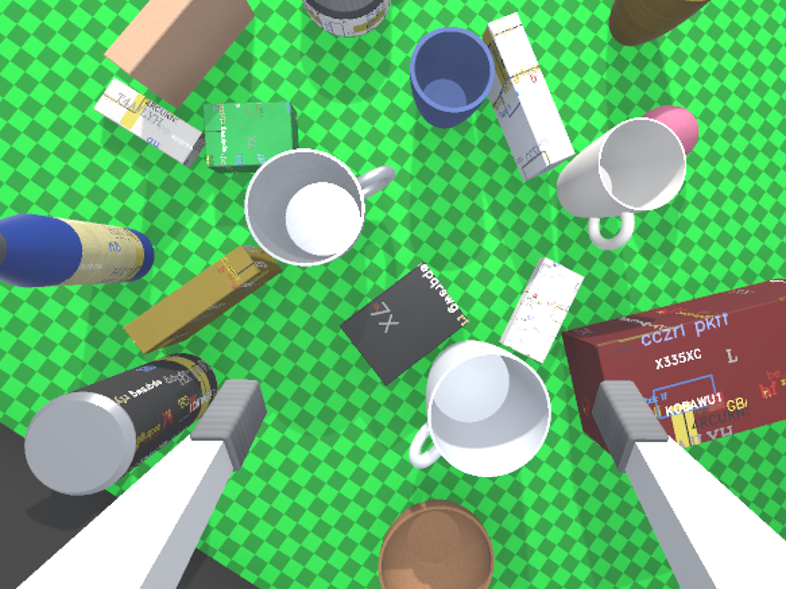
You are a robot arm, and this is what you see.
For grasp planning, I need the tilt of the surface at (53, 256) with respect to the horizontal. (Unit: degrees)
Around 66 deg
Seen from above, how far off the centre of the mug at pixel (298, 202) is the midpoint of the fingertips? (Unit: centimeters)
Around 11 cm
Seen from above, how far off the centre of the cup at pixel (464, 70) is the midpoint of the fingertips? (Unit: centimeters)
Around 20 cm
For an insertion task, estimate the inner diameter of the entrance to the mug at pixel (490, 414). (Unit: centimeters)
Around 9 cm
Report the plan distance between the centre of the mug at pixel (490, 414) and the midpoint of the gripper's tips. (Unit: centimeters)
Around 11 cm
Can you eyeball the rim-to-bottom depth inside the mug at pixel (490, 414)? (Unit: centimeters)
Around 8 cm
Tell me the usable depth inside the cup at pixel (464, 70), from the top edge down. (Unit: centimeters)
Around 6 cm
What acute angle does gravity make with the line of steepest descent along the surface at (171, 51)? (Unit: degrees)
Around 0 deg
